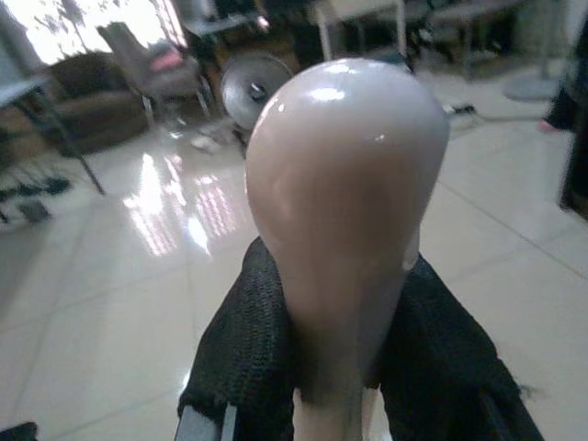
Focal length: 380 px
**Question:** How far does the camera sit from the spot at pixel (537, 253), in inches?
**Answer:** approx. 41.0 inches

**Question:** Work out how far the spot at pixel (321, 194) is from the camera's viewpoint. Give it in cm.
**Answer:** approx. 7.1 centimeters

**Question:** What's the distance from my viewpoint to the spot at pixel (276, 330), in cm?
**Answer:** approx. 6.0 centimeters

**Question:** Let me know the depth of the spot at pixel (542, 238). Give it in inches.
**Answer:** approx. 42.6 inches

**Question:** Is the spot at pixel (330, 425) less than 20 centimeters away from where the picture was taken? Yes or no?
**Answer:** yes

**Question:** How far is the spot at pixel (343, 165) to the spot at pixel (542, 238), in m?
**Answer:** approx. 1.235 meters

